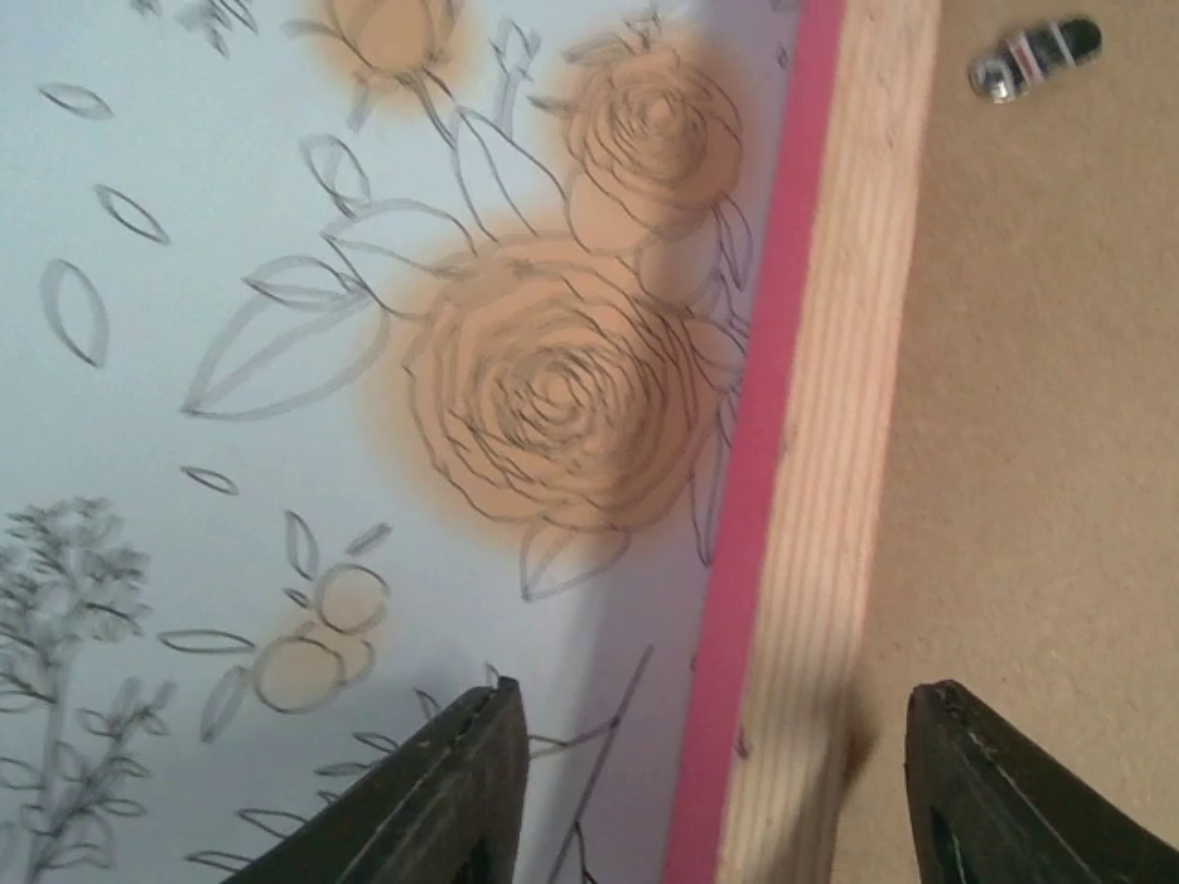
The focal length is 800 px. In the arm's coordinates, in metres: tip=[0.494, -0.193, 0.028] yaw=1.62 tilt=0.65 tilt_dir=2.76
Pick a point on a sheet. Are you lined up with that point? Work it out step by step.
Sheet: pixel (341, 240)
Spot straight below the gripper: (715, 727)
Error right in the picture: about -0.045 m
Error up in the picture: about 0.061 m
Picture right, in the arm's axes = (cos(yaw), sin(yaw)) = (cos(1.62), sin(1.62)) = (-0.049, 0.999)
Picture up, in the arm's axes = (-sin(yaw), cos(yaw)) = (-0.999, -0.049)
Move = error right * picture right + error up * picture up = -0.045 * (-0.049, 0.999) + 0.061 * (-0.999, -0.049) = (-0.059, -0.048) m
Target = tip + move = (0.494, -0.193) + (-0.059, -0.048) = (0.435, -0.241) m
Length of the move = sqrt((-0.059)^2 + (-0.048)^2) = 0.076 m
Lined up (within 0.02 m)? 0.076 >= 0.02, so no
